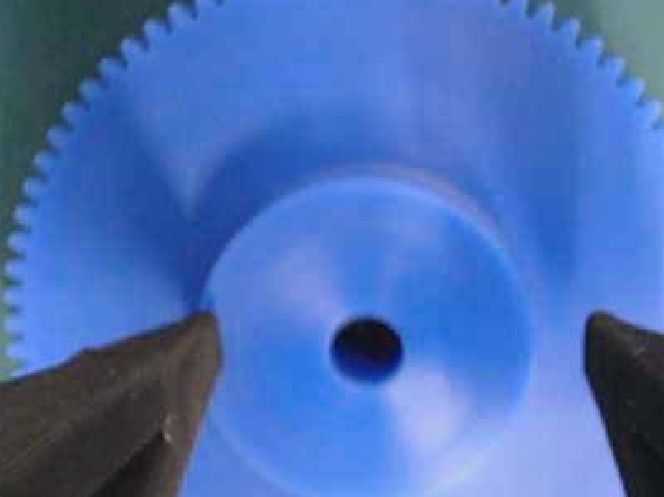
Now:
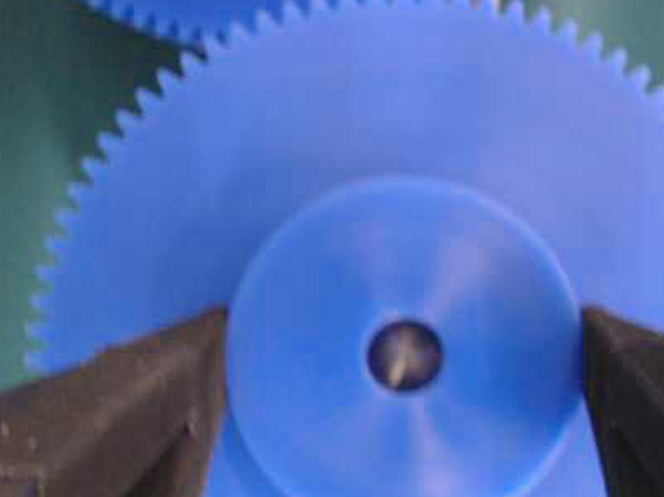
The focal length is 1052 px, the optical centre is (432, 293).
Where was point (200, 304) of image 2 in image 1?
moved
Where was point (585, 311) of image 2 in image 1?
moved
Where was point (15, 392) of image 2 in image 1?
on the gripper
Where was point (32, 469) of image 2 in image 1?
on the gripper
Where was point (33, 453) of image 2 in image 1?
on the gripper
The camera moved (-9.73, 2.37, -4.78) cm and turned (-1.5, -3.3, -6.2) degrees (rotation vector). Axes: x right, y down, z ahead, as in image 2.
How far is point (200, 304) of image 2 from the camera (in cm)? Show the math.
In image 1: it moved, so can't triangulate
Estimated depth ≈ 15.9 cm
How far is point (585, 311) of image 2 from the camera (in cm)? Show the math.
In image 1: it moved, so can't triangulate
Estimated depth ≈ 16.3 cm
